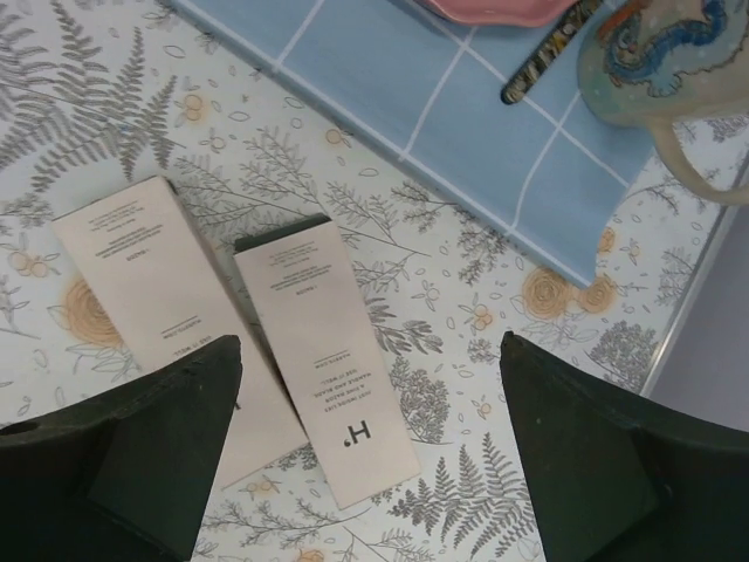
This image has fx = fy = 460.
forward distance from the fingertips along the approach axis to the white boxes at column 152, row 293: 6 centimeters
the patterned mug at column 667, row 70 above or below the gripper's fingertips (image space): above
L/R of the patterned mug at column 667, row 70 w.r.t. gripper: right
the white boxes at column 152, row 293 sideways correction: left by 11 centimeters
